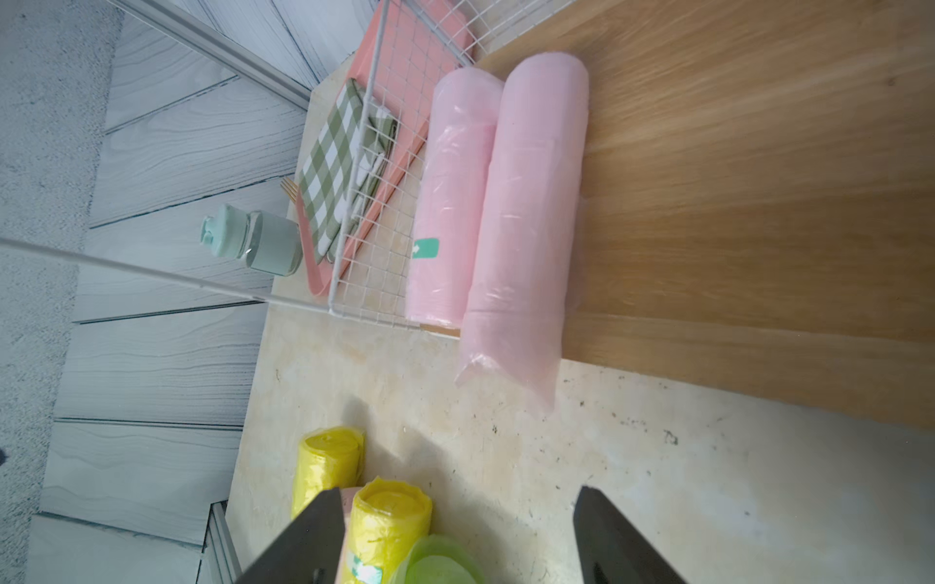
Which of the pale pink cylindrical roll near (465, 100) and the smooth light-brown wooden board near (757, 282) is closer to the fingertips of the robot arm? the smooth light-brown wooden board
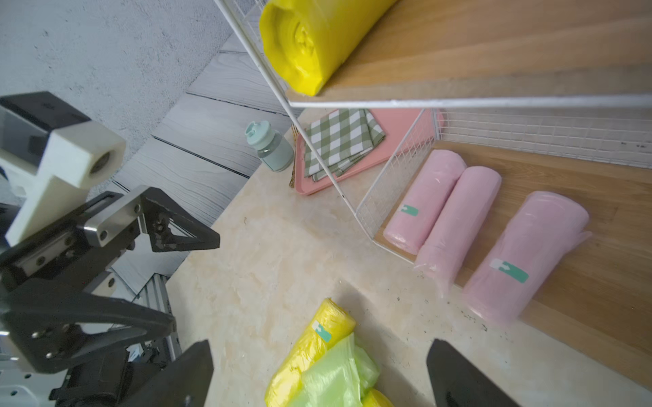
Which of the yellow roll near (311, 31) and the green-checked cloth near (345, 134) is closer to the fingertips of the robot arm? the yellow roll
